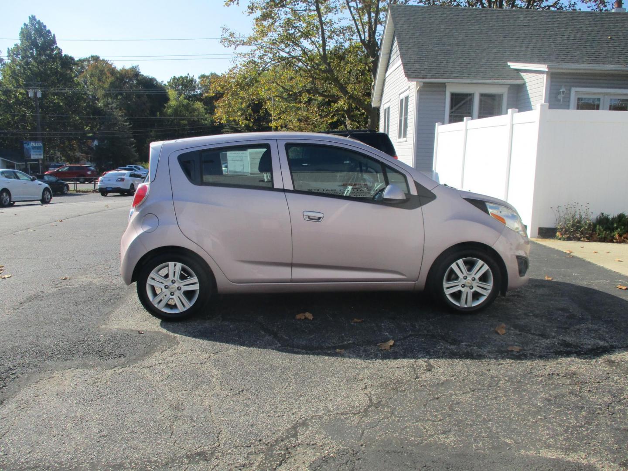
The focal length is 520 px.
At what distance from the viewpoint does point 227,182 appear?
16.2ft

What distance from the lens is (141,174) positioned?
3400cm

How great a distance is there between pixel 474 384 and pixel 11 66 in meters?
72.8

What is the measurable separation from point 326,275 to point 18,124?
67268mm

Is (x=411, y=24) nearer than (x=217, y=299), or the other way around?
(x=217, y=299)

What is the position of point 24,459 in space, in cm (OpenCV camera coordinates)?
(-158, 123, 283)

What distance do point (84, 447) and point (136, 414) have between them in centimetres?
40

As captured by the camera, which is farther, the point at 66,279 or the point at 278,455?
the point at 66,279

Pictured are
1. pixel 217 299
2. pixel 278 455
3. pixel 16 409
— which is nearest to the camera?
pixel 278 455

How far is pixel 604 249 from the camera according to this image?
8523 millimetres

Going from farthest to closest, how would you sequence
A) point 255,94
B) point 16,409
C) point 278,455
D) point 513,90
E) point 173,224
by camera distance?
point 255,94, point 513,90, point 173,224, point 16,409, point 278,455

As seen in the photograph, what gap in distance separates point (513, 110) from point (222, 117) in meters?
22.7

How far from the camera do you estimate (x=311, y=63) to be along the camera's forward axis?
28672mm

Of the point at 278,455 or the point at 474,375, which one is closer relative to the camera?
the point at 278,455

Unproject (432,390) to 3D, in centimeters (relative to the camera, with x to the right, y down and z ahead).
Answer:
(83, 109, 363)

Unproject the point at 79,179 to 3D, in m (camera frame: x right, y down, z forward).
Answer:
(-20.12, -4.85, 44.38)

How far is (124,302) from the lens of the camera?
574 cm

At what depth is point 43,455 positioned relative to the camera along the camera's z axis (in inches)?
113

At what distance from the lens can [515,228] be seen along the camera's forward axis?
529cm

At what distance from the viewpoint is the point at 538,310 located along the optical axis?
5.37 m

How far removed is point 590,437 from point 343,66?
2859 centimetres

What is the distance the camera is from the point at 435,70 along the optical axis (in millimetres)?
16312

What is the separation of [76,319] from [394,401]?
3366 mm
